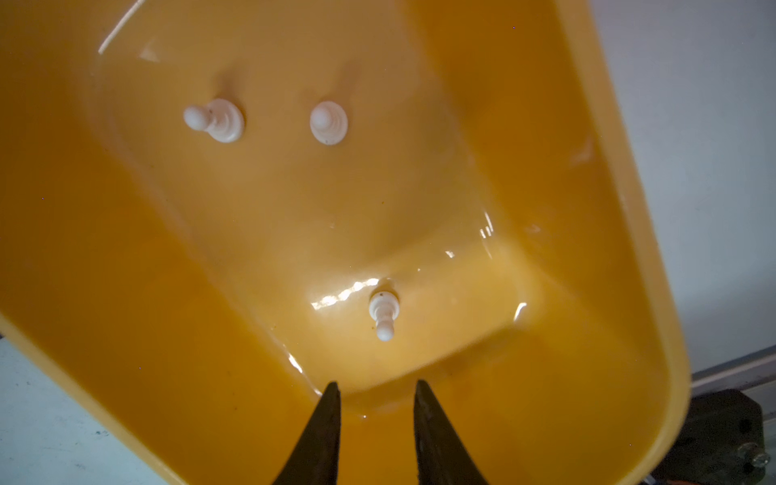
L/R offset from the gripper to the small white pawn at (216,118): 61mm to the left
gripper centering move for the oblong yellow plastic tray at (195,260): 86mm to the left; 20mm up
camera depth of the small white pawn at (216,118): 108mm
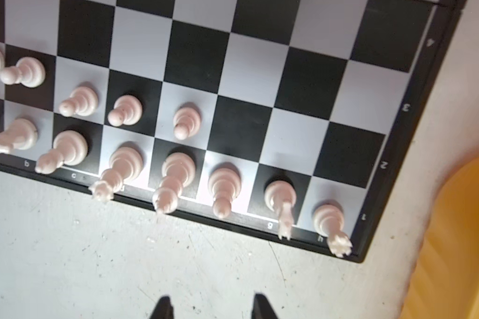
L/R offset from the gripper to the small white plastic pawn at (80,104): 69mm to the left
camera depth of the small white plastic pawn at (80,104): 174mm
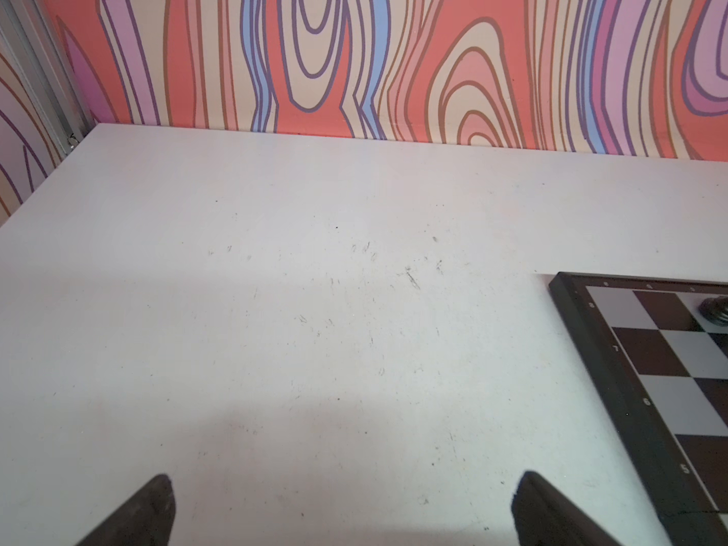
L/R offset from the gripper to the black-and-grey checked chessboard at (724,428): 200mm to the right
camera depth of the black-and-grey checked chessboard: 176mm
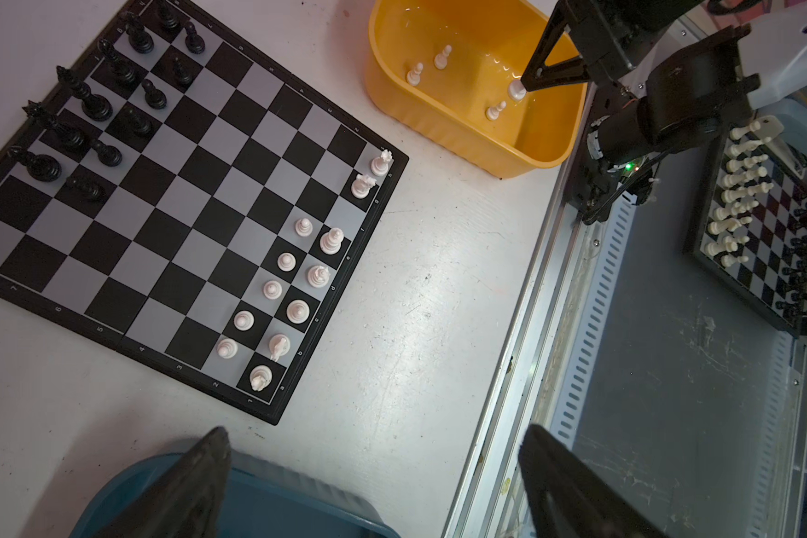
L/R offset from the gripper to the black-and-grey checked chessboard at (142,267): 189mm to the left
camera depth of the yellow tray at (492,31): 368mm
